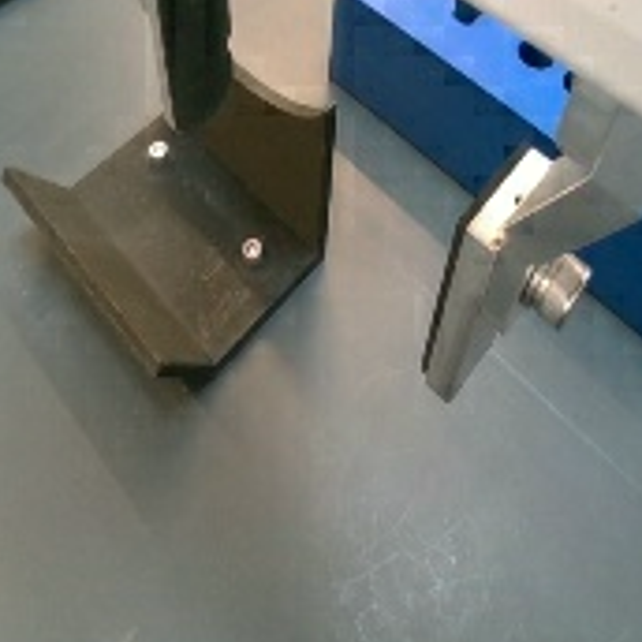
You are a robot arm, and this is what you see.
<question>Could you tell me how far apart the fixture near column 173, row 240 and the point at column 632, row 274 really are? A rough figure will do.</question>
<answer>22 centimeters</answer>
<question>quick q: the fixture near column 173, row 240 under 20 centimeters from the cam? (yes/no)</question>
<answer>No</answer>
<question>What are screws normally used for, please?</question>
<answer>Fastening parts together.</answer>
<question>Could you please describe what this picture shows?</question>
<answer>A dark angled bracket-like piece with two bright screws sits on a grey surface, with a metal part carrying a knurled knob and a blue block with holes nearby.</answer>
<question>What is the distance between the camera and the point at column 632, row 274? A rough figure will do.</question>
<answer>28 centimeters</answer>
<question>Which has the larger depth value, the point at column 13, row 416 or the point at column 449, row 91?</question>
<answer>The point at column 449, row 91</answer>
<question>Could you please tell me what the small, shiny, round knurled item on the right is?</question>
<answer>It appears to be a metal thumbscrew or knob.</answer>
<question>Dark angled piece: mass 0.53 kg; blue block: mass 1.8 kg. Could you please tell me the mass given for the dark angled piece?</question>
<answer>The dark angled piece has a stated mass of 0.53 kg.</answer>
